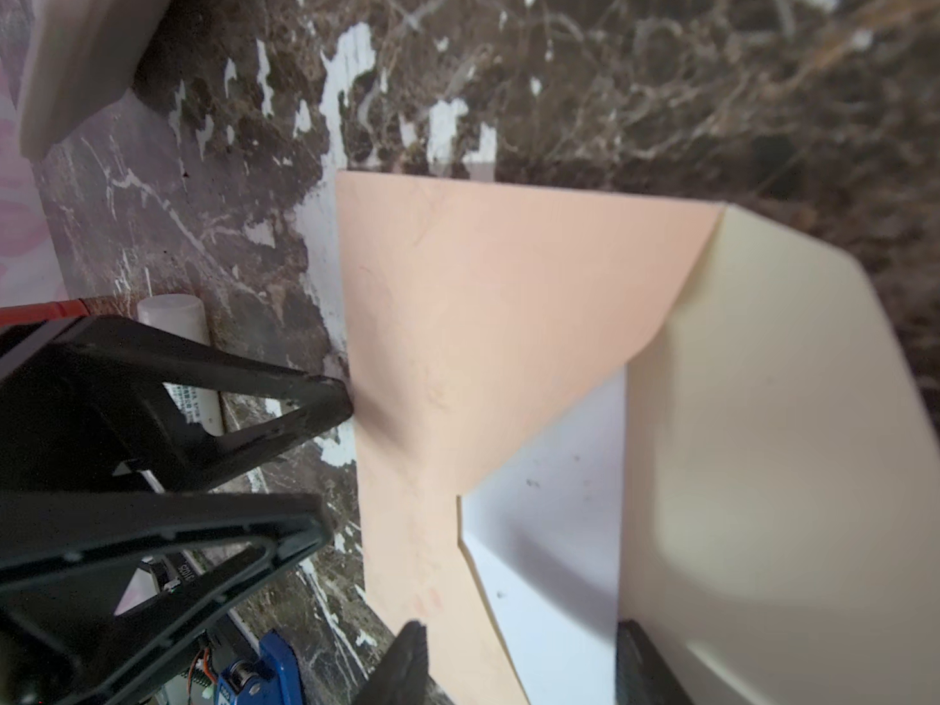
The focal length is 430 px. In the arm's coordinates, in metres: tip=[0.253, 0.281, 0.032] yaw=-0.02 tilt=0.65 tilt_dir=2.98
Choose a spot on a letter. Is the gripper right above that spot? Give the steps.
Letter: at (545, 561)
Where the gripper would land: (545, 568)
Offset right in the image ≈ 0.000 m
Offset up in the image ≈ 0.001 m
Image right, in the arm's axes = (cos(yaw), sin(yaw)) = (cos(-0.02), sin(-0.02)) = (1.000, -0.020)
Image up, in the arm's axes = (-sin(yaw), cos(yaw)) = (0.020, 1.000)
Move = offset right * image right + offset up * image up = 0.000 * (1.000, -0.020) + 0.001 * (0.020, 1.000) = (0.000, 0.001) m
Target = tip + move = (0.253, 0.281) + (0.000, 0.001) = (0.253, 0.282) m
Distance to move = sqrt(0.000^2 + 0.001^2) = 0.001 m
Lined up (within 0.02 m)? 0.001 < 0.02, so yes
